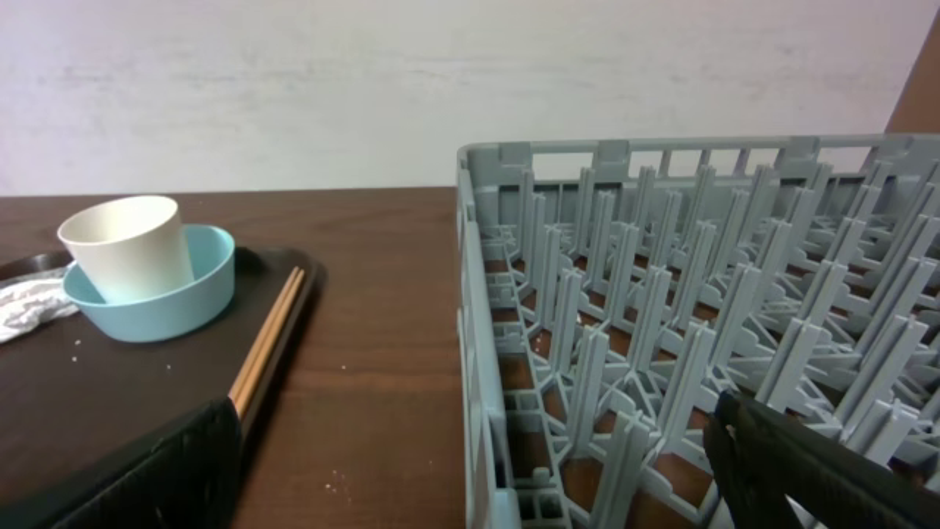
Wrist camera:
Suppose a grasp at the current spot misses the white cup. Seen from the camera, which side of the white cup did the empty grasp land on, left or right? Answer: right
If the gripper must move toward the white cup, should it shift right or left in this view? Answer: left
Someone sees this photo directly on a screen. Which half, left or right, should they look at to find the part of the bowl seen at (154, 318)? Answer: left
